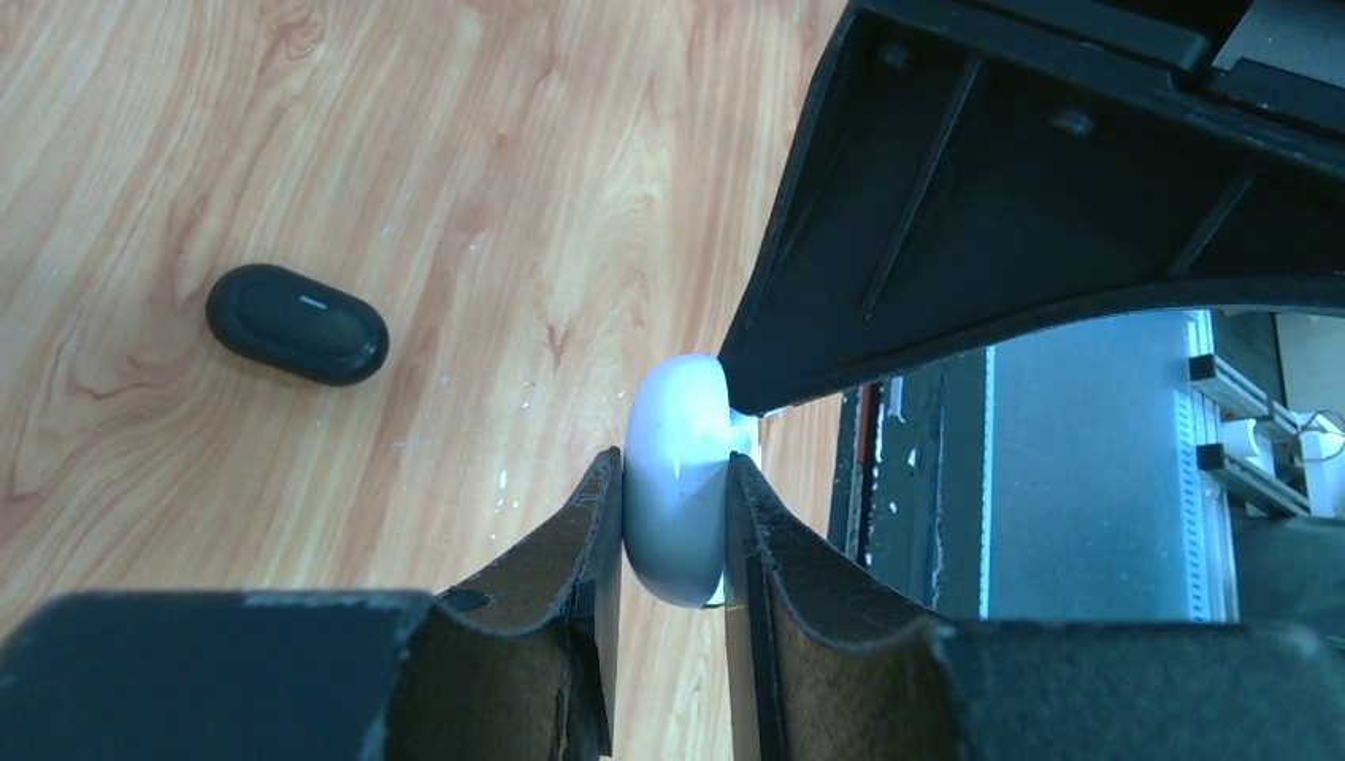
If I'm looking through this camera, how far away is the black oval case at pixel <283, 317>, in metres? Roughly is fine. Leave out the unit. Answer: 0.27
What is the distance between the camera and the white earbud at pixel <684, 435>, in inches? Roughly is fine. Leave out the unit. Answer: 5
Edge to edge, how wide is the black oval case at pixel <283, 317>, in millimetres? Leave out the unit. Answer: 37
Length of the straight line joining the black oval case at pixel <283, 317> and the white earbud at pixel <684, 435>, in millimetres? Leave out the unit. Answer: 210
